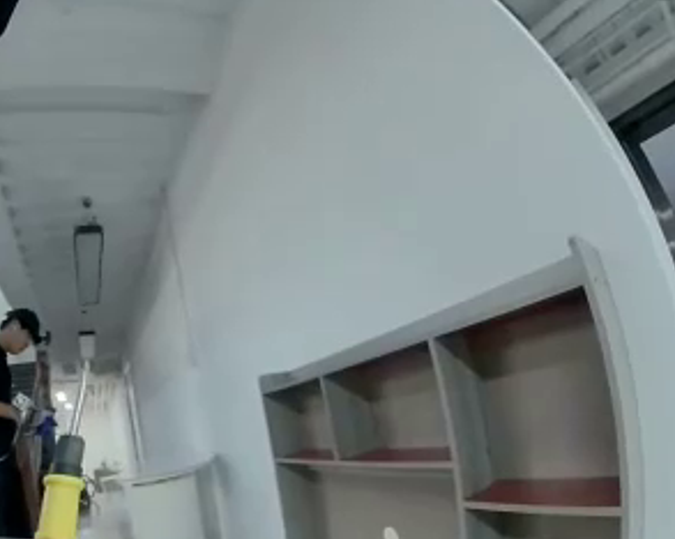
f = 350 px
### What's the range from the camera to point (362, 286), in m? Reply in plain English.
The estimated depth of point (362, 286) from the camera is 0.879 m.

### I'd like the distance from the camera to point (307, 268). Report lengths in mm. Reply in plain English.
Relative to the camera, point (307, 268) sits at a depth of 1055 mm.

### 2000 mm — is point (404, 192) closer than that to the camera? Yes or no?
Yes.

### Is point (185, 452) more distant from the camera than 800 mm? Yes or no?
Yes.

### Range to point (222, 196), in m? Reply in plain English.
Point (222, 196) is at a depth of 1.542 m.

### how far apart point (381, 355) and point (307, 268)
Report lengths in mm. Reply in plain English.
From point (381, 355) to point (307, 268) it is 470 mm.

